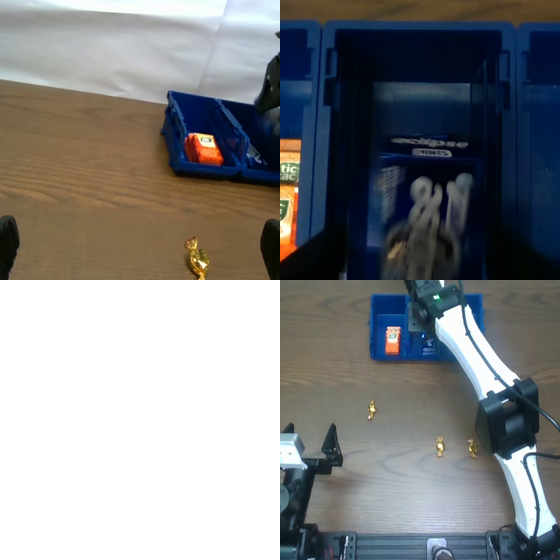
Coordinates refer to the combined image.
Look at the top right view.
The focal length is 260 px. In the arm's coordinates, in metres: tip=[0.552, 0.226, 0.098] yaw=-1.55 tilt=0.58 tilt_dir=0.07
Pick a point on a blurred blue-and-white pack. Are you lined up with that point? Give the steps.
Blurred blue-and-white pack: pixel (422, 222)
Going straight down, the gripper lands at: (425, 198)
Offset right in the image ≈ -0.001 m
Offset up in the image ≈ -0.014 m
Image right, in the arm's axes = (cos(yaw), sin(yaw)) = (cos(-1.55), sin(-1.55)) = (0.021, -1.000)
Image up, in the arm's axes = (-sin(yaw), cos(yaw)) = (1.000, 0.021)
Move = offset right · image right + offset up · image up = -0.001 · (0.021, -1.000) + (-0.014) · (1.000, 0.021) = (-0.014, 0.001) m
New position = tip + move = (0.552, 0.226) + (-0.014, 0.001) = (0.538, 0.227) m
Distance to move = √((-0.014)² + 0.001²) = 0.014 m
Lined up (within 0.02 m)? 0.014 < 0.02, so yes
